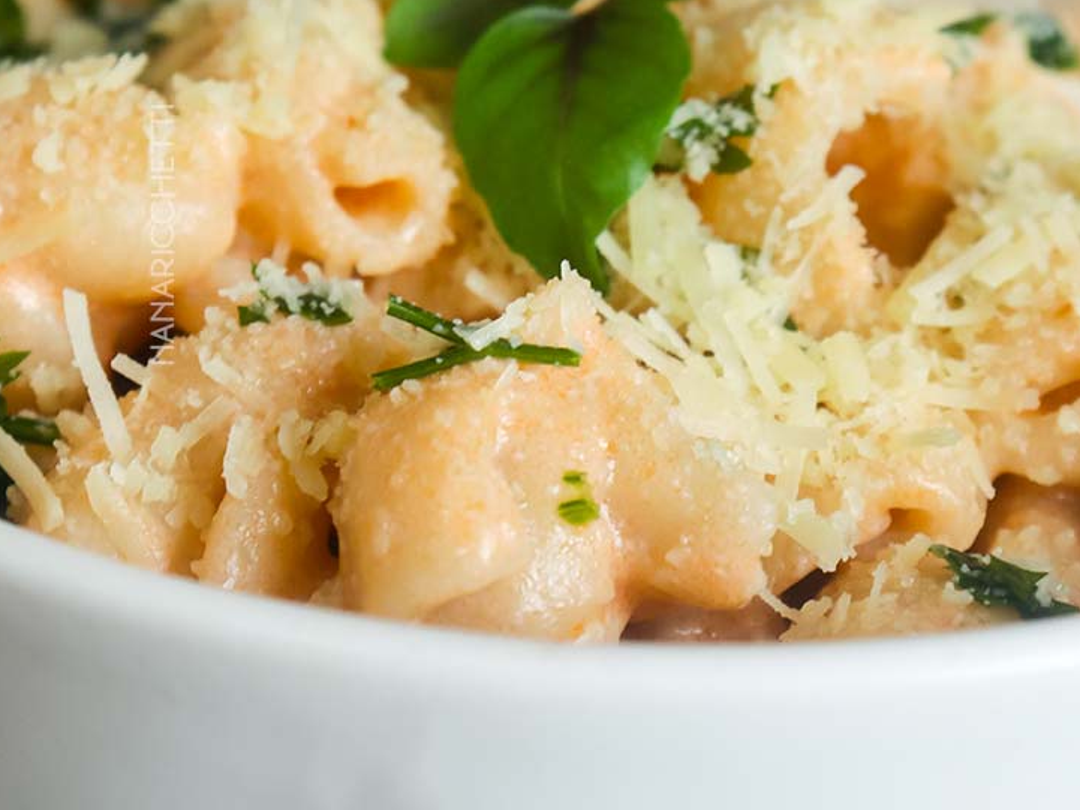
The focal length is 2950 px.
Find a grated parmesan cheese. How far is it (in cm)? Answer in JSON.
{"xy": [95, 375], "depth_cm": 22.9}
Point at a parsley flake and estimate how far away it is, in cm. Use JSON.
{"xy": [459, 348], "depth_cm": 22.7}
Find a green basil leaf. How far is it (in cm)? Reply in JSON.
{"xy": [568, 122], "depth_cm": 24.6}
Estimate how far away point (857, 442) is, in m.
0.232
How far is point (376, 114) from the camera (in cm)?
25.1
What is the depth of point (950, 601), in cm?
22.5
